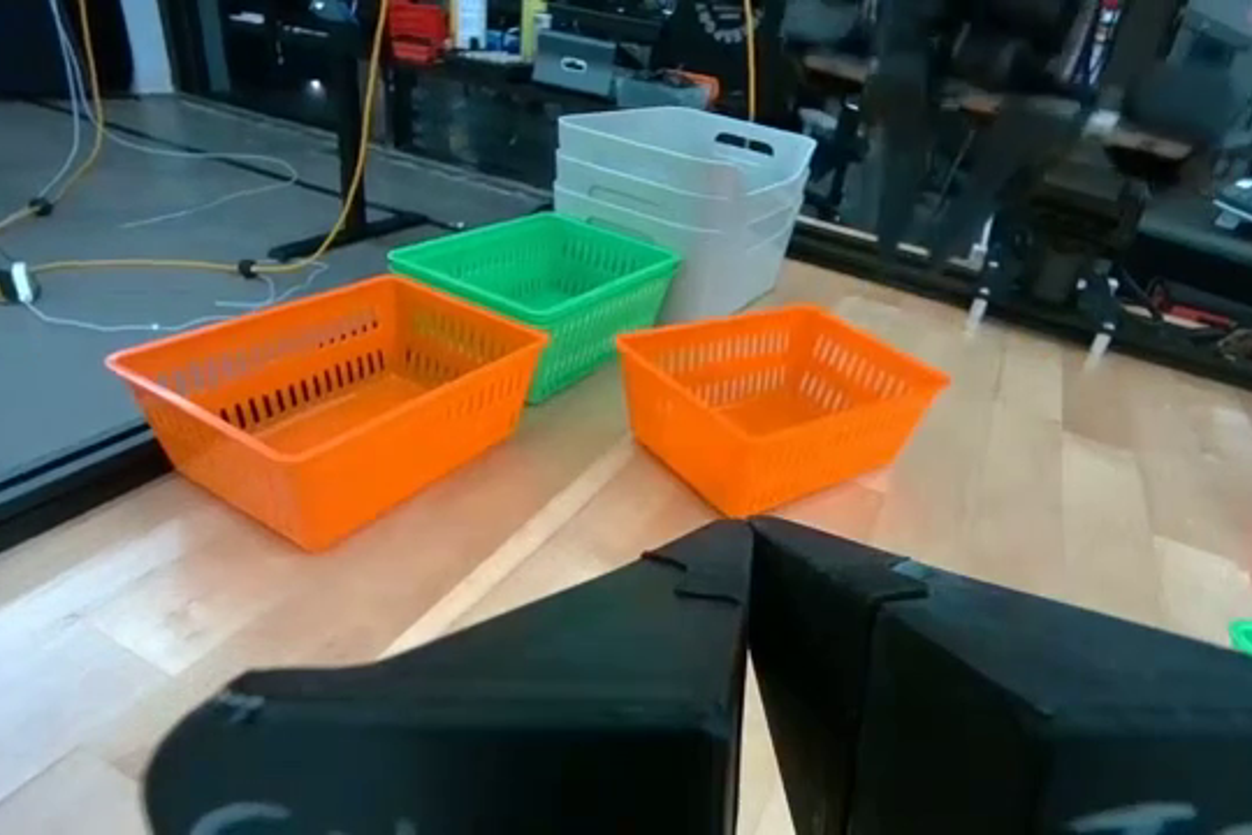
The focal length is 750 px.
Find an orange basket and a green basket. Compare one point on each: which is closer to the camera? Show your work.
Orange basket: at (325, 402), depth ≈ 41.5 cm
Green basket: at (546, 267), depth ≈ 55.4 cm
Depths: 41.5 < 55.4
Closer to the camera: orange basket
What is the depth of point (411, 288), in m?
0.430
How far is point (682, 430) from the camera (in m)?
0.378
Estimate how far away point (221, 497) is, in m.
0.334
